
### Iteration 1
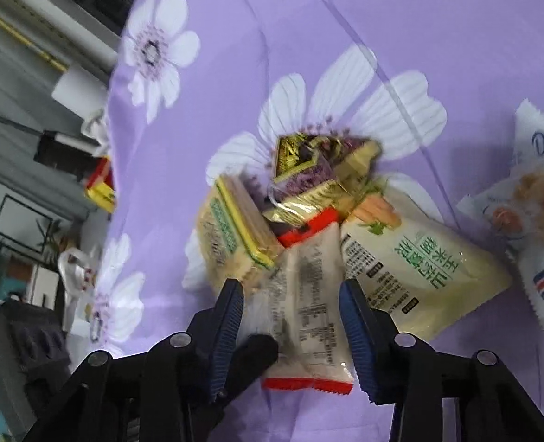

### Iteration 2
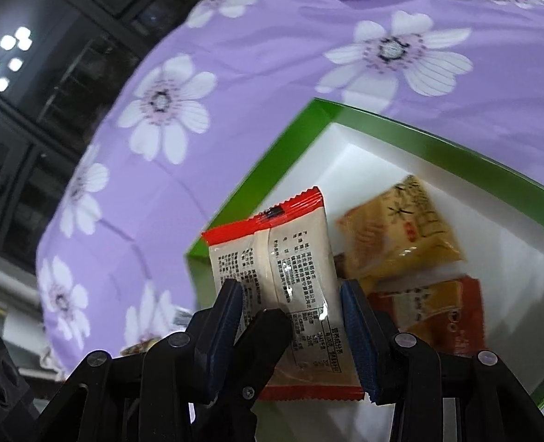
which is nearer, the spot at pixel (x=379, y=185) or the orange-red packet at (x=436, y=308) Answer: the orange-red packet at (x=436, y=308)
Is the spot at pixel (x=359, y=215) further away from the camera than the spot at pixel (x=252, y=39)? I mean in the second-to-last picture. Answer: no
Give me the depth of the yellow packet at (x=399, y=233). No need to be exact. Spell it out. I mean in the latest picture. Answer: seventeen centimetres
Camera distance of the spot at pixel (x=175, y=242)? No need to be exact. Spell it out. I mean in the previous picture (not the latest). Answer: twenty-eight centimetres
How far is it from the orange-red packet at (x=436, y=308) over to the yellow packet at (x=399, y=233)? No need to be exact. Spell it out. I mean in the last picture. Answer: six centimetres
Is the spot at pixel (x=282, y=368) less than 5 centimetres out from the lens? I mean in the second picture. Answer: no
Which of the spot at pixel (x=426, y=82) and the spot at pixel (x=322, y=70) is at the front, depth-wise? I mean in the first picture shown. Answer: the spot at pixel (x=426, y=82)
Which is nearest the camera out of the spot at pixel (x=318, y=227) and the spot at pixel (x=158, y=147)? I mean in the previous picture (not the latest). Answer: the spot at pixel (x=318, y=227)
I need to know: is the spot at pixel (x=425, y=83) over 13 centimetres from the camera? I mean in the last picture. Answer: yes
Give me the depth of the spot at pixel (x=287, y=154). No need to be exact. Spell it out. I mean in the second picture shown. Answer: twenty-six centimetres
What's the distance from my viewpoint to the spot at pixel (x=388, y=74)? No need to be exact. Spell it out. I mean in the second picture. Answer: thirty-one centimetres
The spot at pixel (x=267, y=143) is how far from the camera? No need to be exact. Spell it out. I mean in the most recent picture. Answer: forty centimetres
